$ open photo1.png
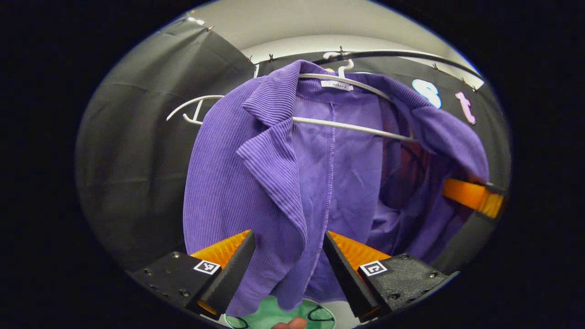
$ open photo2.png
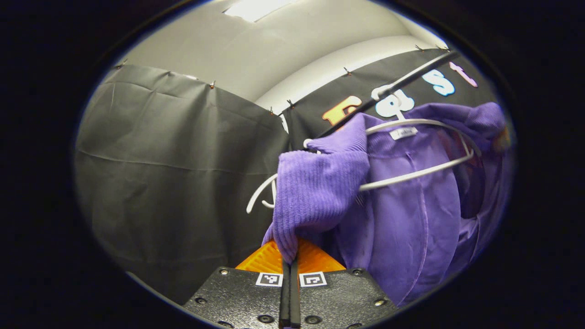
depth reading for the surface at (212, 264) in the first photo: 6 centimeters
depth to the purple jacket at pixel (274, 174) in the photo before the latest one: 14 centimeters
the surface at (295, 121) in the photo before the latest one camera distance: 18 centimeters
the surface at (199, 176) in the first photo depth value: 15 centimeters
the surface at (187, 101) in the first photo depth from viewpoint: 46 centimeters
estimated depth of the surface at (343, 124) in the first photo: 18 centimeters
